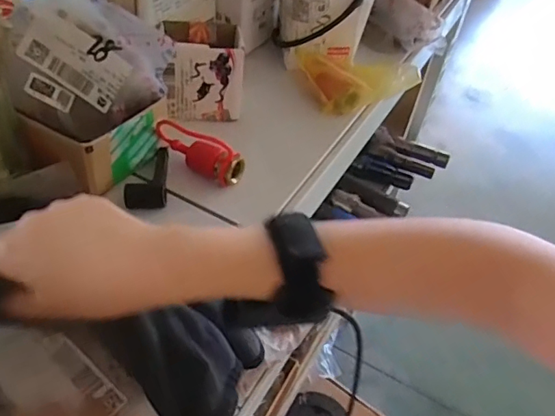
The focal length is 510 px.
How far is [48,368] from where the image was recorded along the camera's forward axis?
1.133 feet

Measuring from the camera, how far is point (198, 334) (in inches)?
13.95

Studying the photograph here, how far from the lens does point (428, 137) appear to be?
96.43 inches

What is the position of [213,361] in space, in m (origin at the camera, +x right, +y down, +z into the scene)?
(-0.044, 0.106, 0.353)

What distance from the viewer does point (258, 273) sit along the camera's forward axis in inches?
11.24

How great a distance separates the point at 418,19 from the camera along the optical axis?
65.9cm

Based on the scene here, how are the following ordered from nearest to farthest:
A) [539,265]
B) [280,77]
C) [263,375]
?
[539,265], [280,77], [263,375]

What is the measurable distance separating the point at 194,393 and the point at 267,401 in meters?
0.732

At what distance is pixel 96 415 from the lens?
316 mm

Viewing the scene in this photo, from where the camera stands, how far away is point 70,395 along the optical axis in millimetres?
333

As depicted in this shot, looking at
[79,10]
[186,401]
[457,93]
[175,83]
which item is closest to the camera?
[186,401]

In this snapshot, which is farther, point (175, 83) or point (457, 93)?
point (457, 93)

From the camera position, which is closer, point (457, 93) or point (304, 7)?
point (304, 7)

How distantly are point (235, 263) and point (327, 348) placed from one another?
4.056 feet

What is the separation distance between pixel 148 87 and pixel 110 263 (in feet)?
0.727

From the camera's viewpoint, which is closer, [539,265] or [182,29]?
[539,265]

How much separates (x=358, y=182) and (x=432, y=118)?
1.516 meters

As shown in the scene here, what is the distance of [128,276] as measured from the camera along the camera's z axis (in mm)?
286

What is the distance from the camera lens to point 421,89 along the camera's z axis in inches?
40.79

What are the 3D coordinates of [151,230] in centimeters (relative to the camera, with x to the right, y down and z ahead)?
(-7.2, 1.3, 29.2)

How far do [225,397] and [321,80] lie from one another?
1.217ft

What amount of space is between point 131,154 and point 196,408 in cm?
23.7

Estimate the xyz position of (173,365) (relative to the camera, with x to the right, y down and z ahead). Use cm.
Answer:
(-6.8, 10.3, 33.4)
